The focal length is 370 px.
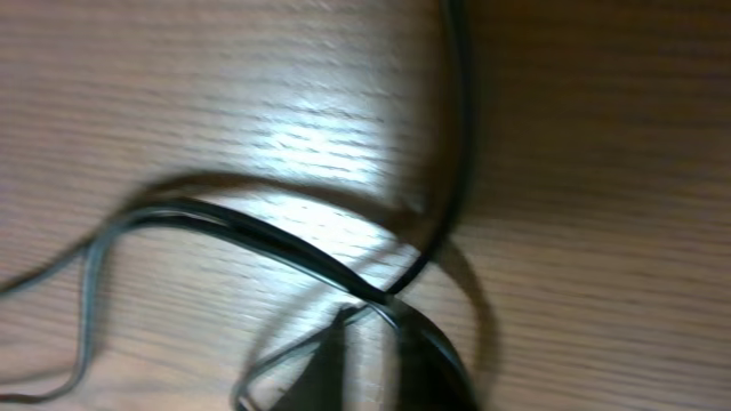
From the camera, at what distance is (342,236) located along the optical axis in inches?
4.62

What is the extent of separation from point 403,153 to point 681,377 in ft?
0.402

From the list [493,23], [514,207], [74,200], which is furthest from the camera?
[74,200]

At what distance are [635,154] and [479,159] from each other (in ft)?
0.121

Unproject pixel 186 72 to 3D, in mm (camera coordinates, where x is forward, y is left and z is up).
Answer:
(98, 47, 35)

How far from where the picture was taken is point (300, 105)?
98 millimetres

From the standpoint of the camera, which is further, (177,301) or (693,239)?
(177,301)

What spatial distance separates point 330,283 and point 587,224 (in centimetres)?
7.8

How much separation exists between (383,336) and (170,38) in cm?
11.4

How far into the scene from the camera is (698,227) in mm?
97

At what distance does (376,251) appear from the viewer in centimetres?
11.8

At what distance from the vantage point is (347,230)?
11.6cm

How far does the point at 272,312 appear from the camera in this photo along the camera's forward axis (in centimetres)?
14.1

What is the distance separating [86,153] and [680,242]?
17.8cm

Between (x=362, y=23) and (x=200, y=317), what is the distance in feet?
0.419

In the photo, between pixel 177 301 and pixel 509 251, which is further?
pixel 177 301

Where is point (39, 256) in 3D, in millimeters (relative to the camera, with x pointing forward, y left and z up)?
(147, 129, -21)

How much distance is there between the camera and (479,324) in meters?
0.127

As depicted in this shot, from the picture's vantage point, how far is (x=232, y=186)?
11.4 centimetres

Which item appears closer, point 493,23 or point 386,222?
point 493,23

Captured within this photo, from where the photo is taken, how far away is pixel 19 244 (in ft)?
0.478

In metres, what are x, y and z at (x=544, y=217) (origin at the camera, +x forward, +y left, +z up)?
(0.103, -0.051, -0.004)

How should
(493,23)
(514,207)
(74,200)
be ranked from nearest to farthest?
(493,23)
(514,207)
(74,200)
